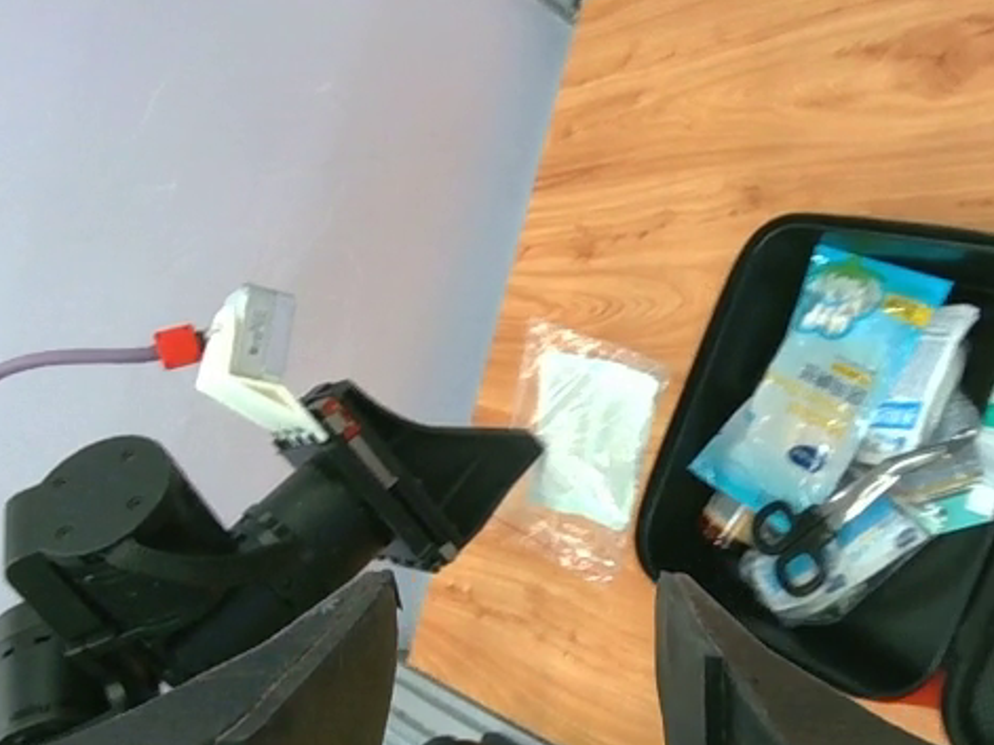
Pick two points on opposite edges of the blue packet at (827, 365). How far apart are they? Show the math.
True span ≈ 17.3 cm
Edge pixels: (746, 505), (887, 264)
Span in pixels = √((887 - 746)² + (505 - 264)²) = 279 px
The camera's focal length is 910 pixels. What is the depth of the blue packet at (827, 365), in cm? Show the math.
Distance = focal length · true span / span in pixels = 910 · 17.3 / 279 = 56.4 cm
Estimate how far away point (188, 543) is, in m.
0.346
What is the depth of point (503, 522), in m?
0.844
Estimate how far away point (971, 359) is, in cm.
53.4
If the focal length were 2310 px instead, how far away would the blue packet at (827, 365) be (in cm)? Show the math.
Distance = focal length · true span / span in pixels = 2310 · 17.3 / 279 = 143.2 cm
